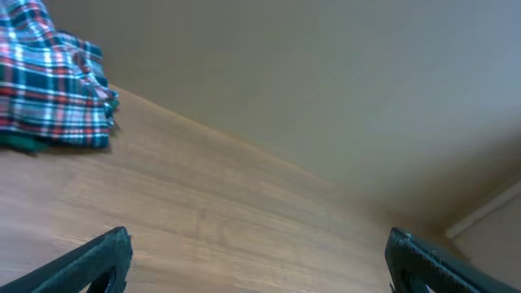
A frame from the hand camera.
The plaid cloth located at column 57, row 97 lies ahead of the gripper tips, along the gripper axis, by 23.4 cm.
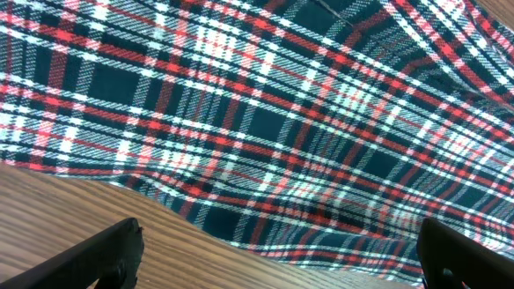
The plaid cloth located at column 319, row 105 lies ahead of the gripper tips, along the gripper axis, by 11.0 cm.
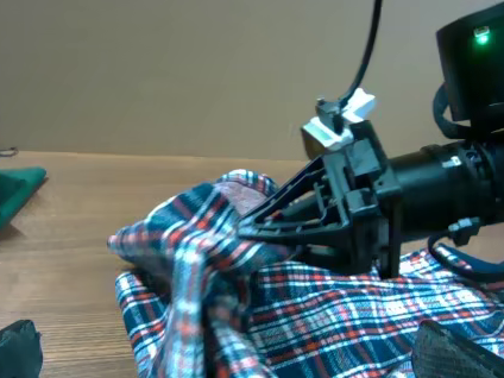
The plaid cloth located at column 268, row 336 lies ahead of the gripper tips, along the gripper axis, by 15.7 cm.
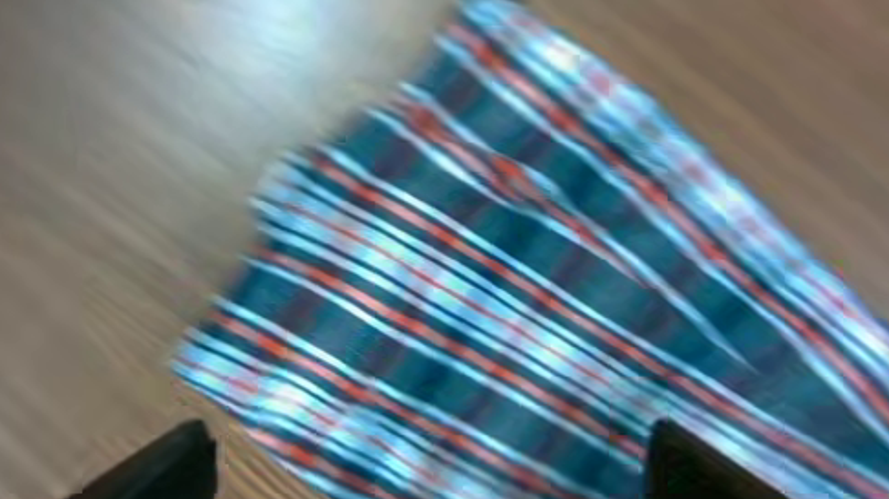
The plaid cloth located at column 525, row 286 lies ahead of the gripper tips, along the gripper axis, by 16.2 cm.
